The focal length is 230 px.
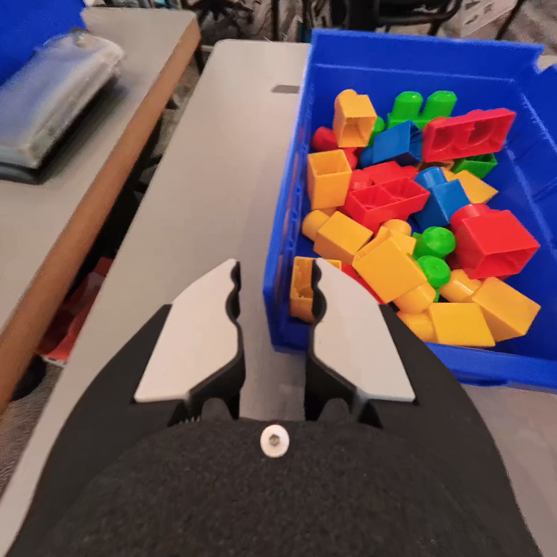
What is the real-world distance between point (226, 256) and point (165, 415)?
0.185 meters

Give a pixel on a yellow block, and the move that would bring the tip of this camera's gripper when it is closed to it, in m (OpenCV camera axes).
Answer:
[301,289], offset (0.017, 0.017, 0.017)

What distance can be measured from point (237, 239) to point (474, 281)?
20.8 cm

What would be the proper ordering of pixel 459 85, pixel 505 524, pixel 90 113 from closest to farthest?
pixel 505 524
pixel 459 85
pixel 90 113

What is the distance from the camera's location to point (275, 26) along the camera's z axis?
184.2 cm

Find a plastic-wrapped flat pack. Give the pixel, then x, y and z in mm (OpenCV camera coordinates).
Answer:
(51, 102), at (-230, -179, 237)

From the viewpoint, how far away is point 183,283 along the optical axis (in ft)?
0.713

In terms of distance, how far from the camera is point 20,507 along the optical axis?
14.7 centimetres

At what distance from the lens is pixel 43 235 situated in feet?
0.670

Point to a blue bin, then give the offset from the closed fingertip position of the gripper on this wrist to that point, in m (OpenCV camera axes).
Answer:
[422,66], offset (0.146, -0.204, 0.093)

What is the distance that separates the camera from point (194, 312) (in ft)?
0.289

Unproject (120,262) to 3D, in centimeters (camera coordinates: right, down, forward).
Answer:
(-15.3, -1.5, 22.7)

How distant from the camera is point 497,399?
0.175 meters

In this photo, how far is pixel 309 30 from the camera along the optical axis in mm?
1564

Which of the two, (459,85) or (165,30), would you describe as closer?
(459,85)

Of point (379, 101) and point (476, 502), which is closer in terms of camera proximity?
point (476, 502)

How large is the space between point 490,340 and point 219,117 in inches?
15.75

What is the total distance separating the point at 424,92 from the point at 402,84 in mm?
27

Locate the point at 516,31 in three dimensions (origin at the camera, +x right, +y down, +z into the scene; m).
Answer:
(2.191, -2.276, 2.151)

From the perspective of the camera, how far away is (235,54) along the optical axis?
42.4 cm
